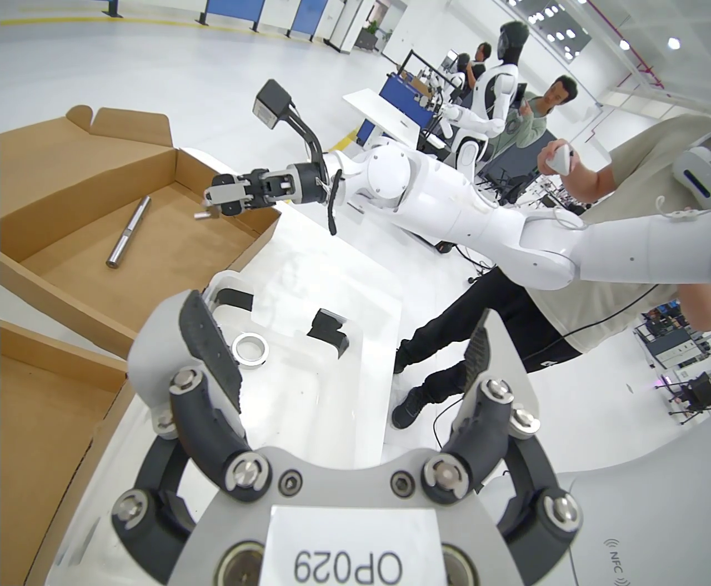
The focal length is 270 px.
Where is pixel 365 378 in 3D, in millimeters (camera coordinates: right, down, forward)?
(33, 132, 437)

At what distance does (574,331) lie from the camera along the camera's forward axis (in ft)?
2.256

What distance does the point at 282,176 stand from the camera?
35.6cm

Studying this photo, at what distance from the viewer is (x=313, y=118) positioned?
9.505 ft

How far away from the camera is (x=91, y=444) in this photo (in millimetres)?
204

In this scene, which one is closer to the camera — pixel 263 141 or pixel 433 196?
pixel 433 196

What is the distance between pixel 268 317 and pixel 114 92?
2.283m

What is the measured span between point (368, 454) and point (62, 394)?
14.07 inches

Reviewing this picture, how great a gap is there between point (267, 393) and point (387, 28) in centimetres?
732.1

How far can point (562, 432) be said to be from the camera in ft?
6.093

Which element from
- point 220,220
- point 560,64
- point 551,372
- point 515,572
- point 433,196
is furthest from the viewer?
point 560,64

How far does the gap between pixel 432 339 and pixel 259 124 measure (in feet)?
7.607

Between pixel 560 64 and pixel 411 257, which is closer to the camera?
pixel 411 257

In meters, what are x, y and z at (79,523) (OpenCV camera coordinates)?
(-0.224, 0.189, 0.194)

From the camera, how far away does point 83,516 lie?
0.198 m

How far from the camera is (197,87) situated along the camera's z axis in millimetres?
2116

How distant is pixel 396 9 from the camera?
476.6cm
